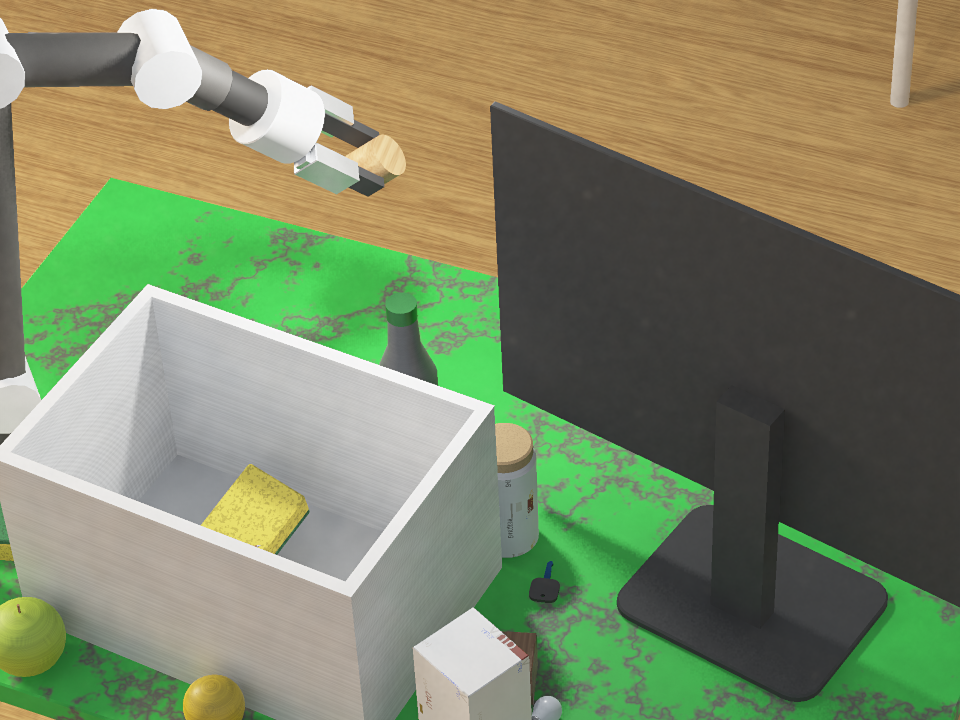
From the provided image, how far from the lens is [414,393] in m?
2.523

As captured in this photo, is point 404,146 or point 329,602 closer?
point 329,602

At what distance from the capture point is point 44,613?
2545 mm

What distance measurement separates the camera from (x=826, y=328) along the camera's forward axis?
2.303m

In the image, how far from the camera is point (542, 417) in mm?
2798

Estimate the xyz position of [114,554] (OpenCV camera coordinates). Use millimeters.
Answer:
(-332, 177, 2479)

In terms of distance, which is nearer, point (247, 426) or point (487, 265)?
point (247, 426)

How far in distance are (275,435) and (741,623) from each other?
48.9 cm

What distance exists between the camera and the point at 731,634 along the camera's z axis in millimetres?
2565

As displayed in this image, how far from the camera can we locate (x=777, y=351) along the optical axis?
2.359 meters

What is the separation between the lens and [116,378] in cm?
261.4

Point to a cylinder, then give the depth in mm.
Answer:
(380, 157), 2679 mm

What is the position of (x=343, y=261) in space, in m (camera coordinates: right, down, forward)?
(-0.149, -0.108, 2.985)

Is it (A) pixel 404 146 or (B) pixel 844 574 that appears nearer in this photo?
(B) pixel 844 574

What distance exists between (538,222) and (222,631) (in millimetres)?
467

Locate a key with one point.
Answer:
(544, 587)

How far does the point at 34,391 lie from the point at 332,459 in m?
0.307

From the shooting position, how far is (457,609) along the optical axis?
2577mm

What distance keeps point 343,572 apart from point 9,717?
83.1 centimetres
